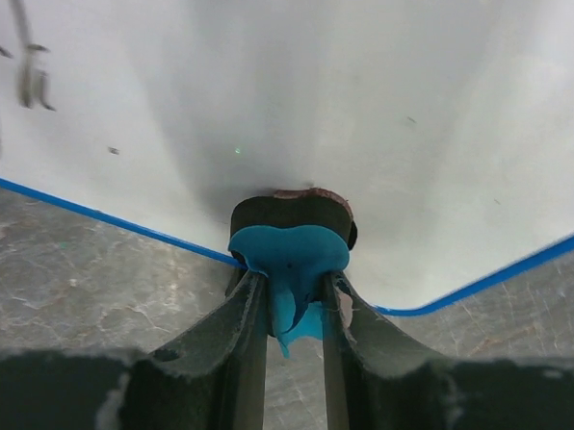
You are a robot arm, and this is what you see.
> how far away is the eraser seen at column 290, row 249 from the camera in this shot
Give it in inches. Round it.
5 inches
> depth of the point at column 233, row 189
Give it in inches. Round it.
5 inches
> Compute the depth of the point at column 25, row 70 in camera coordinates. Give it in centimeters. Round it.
11 centimeters
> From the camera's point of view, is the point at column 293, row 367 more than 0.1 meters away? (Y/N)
Y
